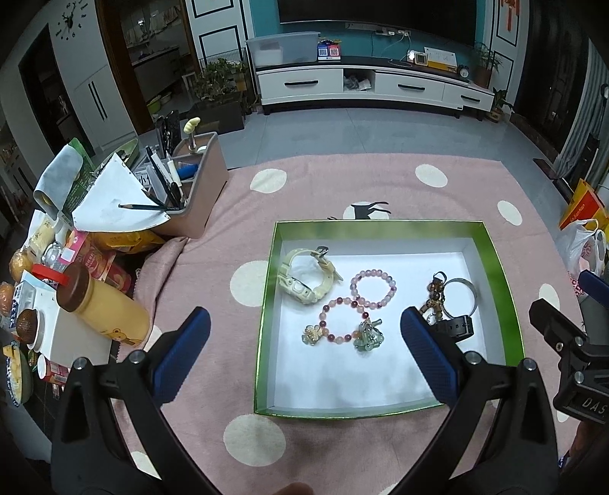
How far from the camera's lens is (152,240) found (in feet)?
1.077

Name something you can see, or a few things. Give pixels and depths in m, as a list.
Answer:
- bright white box floor (342, 380): 0.222 m
- pen caddy (198, 182): 0.333 m
- pink dotted cloth (342, 182): 0.408 m

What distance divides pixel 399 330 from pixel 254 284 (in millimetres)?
194

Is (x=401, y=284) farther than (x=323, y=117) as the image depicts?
No

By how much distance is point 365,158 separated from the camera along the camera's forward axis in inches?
17.36

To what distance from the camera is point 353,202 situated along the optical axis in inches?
14.92

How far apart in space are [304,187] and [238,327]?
259mm

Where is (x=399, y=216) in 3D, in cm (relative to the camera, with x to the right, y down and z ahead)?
(15.4, -4.0, 35.4)

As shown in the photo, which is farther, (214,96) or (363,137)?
(214,96)

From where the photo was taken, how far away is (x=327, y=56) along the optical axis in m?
1.274

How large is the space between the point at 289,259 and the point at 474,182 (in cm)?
43.2

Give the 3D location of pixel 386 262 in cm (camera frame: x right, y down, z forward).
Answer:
(11.1, 2.9, 30.4)

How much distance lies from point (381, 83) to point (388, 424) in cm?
184.7

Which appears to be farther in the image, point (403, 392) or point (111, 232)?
point (111, 232)

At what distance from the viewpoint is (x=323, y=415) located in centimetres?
15.7

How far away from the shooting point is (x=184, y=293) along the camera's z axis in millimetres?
299

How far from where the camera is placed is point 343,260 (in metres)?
0.311

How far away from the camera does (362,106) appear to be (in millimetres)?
1554
